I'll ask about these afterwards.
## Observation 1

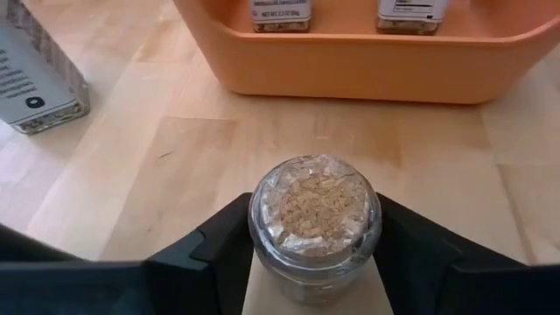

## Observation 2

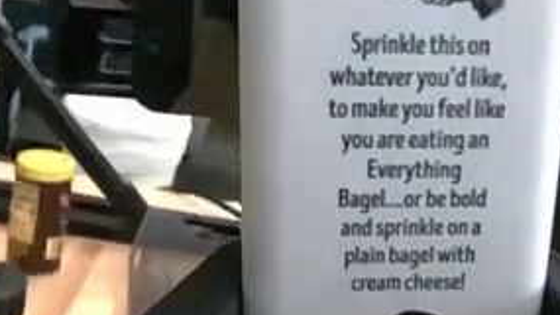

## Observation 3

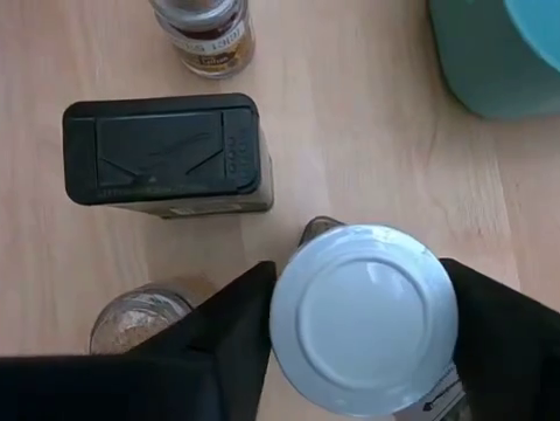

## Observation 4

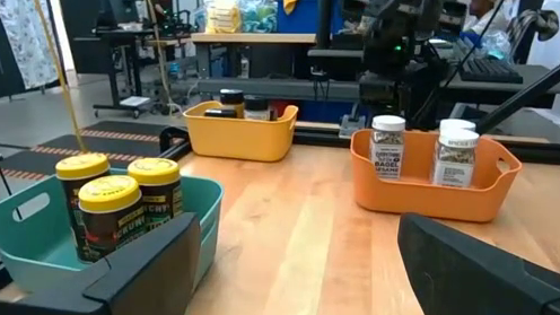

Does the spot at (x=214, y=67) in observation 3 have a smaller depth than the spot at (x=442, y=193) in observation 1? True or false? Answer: false
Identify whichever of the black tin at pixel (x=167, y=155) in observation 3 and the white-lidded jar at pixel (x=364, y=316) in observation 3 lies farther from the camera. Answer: the black tin
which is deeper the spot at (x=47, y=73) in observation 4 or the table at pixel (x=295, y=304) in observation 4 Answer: the spot at (x=47, y=73) in observation 4
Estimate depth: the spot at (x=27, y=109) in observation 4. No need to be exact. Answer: 164 in
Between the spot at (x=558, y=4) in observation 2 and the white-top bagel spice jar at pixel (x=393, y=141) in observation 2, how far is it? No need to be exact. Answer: 1 in
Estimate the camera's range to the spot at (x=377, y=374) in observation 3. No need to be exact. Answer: 3 in
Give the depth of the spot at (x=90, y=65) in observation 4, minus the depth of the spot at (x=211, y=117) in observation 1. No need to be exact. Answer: 165 in
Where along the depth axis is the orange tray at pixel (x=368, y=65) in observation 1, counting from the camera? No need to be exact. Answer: 6 in
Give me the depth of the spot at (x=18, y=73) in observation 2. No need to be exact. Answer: 26 in
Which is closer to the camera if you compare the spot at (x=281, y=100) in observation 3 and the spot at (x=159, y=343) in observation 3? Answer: the spot at (x=159, y=343) in observation 3
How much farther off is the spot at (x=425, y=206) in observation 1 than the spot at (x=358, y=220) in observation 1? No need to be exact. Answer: 2 in
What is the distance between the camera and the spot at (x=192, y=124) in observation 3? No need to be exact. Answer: 4 in
